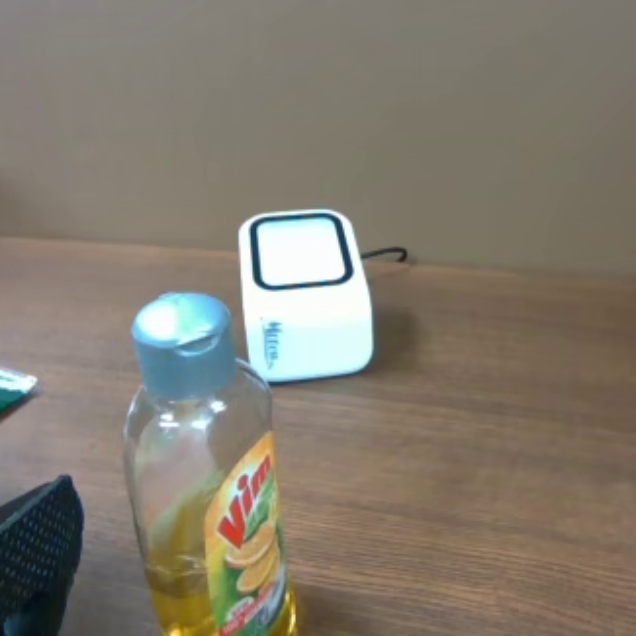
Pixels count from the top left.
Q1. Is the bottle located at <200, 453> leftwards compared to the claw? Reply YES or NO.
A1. YES

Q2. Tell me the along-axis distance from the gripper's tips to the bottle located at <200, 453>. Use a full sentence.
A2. The forward offset of the bottle located at <200, 453> from the gripper's fingertips along the gripper's pointing direction is 3.7 in.

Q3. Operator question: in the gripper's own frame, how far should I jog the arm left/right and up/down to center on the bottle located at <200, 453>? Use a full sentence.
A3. The in-plane displacement from the gripper axis to the bottle located at <200, 453> amounts to 2.4 in left and 2.6 in down.

